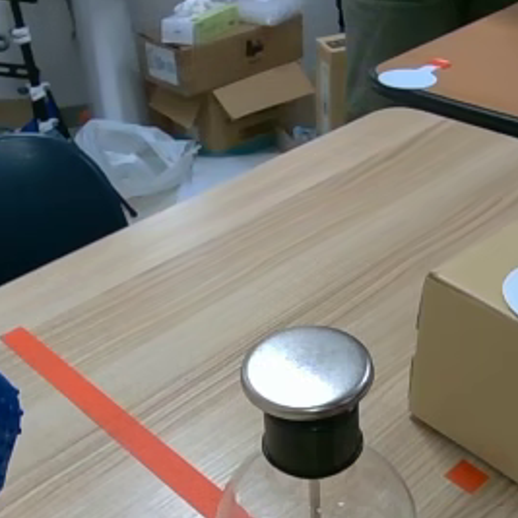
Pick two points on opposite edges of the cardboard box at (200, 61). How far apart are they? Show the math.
Actual size ≈ 48.5 cm
Edges: (141, 69), (301, 48)
Size in the image = √((301 − 141)² + (69 − 48)²) = 161 px
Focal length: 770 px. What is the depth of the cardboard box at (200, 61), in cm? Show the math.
Distance from the camera = focal length × actual size / size in the image = 770 × 48.5 / 161 = 232.0 cm
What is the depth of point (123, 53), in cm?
226.4
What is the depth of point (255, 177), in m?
0.740
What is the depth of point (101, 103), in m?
2.326
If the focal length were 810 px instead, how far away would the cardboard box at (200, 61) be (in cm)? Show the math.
Distance from the camera = focal length × actual size / size in the image = 810 × 48.5 / 161 = 244.0 cm
